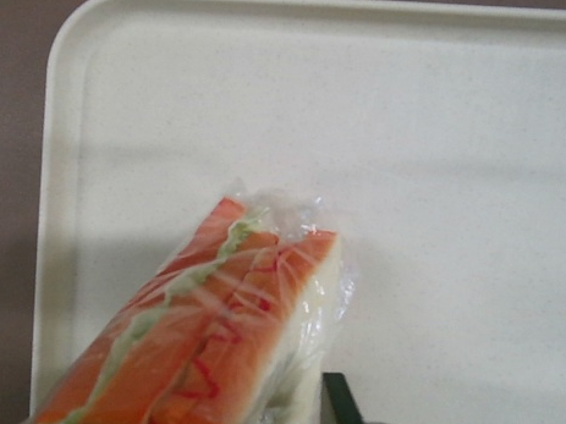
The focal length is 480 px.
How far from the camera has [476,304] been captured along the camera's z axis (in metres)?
0.194

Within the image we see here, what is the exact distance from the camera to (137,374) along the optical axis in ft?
0.341

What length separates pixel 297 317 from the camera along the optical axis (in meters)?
0.146

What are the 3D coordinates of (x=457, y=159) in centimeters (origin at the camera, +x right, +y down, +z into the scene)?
(6.9, -2.1, 19.4)

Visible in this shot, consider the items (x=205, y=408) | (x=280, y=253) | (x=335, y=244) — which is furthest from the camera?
(x=335, y=244)

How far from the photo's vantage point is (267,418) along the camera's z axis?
15.5cm

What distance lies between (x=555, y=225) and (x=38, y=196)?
0.215 meters

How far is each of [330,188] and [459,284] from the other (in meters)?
0.065

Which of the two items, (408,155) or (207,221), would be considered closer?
(207,221)

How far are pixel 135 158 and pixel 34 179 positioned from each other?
47 mm

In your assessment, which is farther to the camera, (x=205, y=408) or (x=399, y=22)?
(x=399, y=22)

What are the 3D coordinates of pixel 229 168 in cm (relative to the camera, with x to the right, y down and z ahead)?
(-2.2, -1.8, 19.6)

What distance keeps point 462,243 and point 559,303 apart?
1.77 inches

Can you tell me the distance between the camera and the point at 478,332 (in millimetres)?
194

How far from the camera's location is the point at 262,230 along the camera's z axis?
6.56 inches

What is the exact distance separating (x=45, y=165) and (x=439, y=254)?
6.40 inches

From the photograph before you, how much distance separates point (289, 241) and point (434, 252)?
63mm

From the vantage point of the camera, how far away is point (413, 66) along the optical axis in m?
0.194

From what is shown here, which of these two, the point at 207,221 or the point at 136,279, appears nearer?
the point at 207,221

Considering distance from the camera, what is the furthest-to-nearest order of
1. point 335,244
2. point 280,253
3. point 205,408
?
point 335,244
point 280,253
point 205,408

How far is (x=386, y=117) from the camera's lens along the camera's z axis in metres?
0.194

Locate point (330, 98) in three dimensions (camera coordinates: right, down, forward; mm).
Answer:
(19, -45, 195)

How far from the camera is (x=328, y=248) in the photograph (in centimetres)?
17.1
